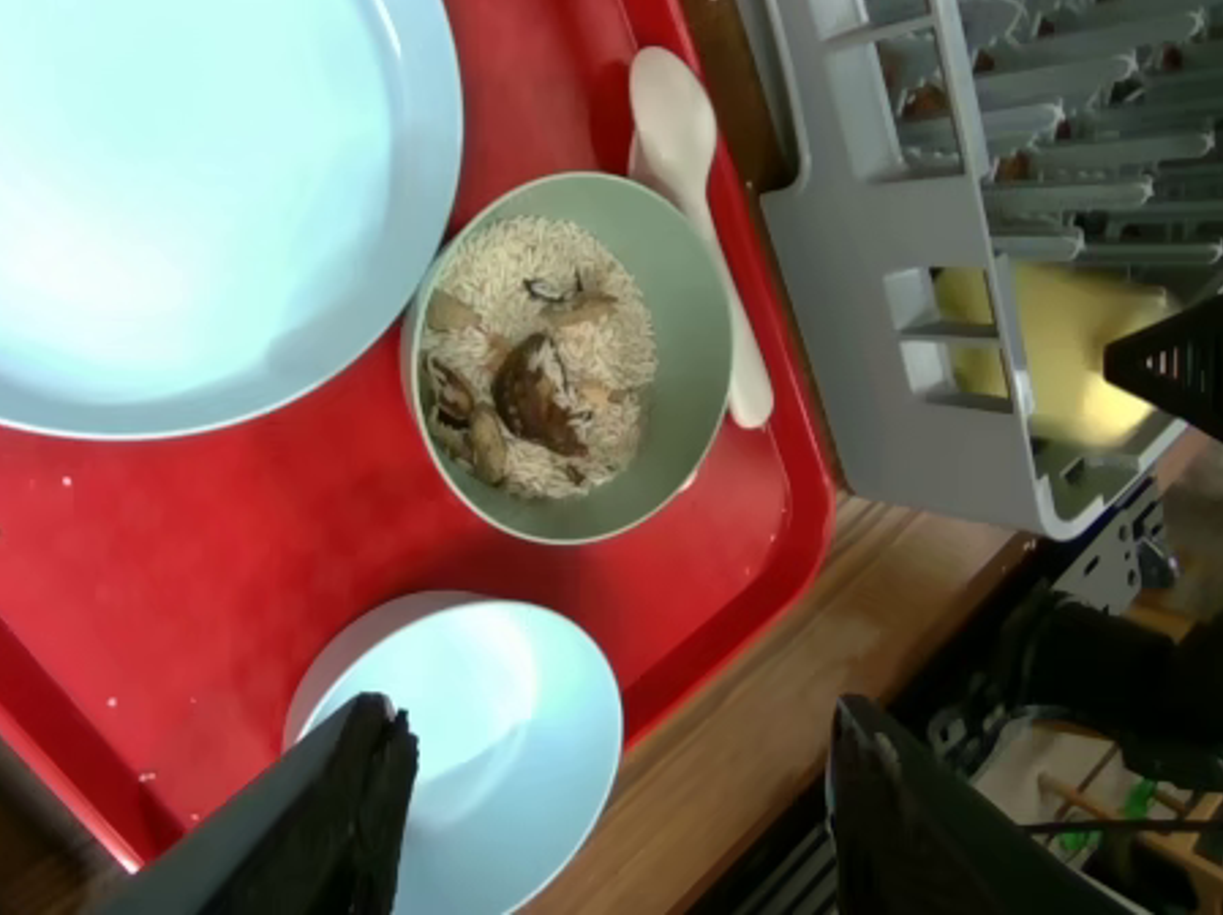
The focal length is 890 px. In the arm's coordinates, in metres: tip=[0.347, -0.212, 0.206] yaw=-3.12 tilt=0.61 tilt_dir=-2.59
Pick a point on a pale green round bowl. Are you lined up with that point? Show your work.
Pale green round bowl: pixel (646, 232)
Going straight down, the gripper lands at: (263, 433)
Error right in the picture ≈ 0.125 m
Error up in the picture ≈ 0.064 m
Picture right, in the arm's axes = (cos(yaw), sin(yaw)) = (cos(-3.12), sin(-3.12)) = (-1.000, -0.022)
Picture up, in the arm's axes = (-sin(yaw), cos(yaw)) = (0.022, -1.000)
Move = error right × picture right + error up × picture up = 0.125 × (-1.000, -0.022) + 0.064 × (0.022, -1.000) = (-0.124, -0.067) m
New position = tip + move = (0.347, -0.212) + (-0.124, -0.067) = (0.223, -0.279) m
Distance to move = √((-0.124)² + (-0.067)²) = 0.141 m
Lined up (within 0.02 m)? 0.141 ≥ 0.02, so no
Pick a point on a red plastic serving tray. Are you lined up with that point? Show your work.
Red plastic serving tray: pixel (123, 624)
Going straight down, the gripper lands at: (263, 433)
Error right in the picture ≈ -0.043 m
Error up in the picture ≈ -0.056 m
Picture right, in the arm's axes = (cos(yaw), sin(yaw)) = (cos(-3.12), sin(-3.12)) = (-1.000, -0.022)
Picture up, in the arm's axes = (-sin(yaw), cos(yaw)) = (0.022, -1.000)
Move = error right × picture right + error up × picture up = -0.043 × (-1.000, -0.022) + (-0.056) × (0.022, -1.000) = (0.042, 0.057) m
New position = tip + move = (0.347, -0.212) + (0.042, 0.057) = (0.389, -0.155) m
Distance to move = √(0.042² + 0.057²) = 0.071 m
Lined up (within 0.02 m)? 0.071 ≥ 0.02, so no
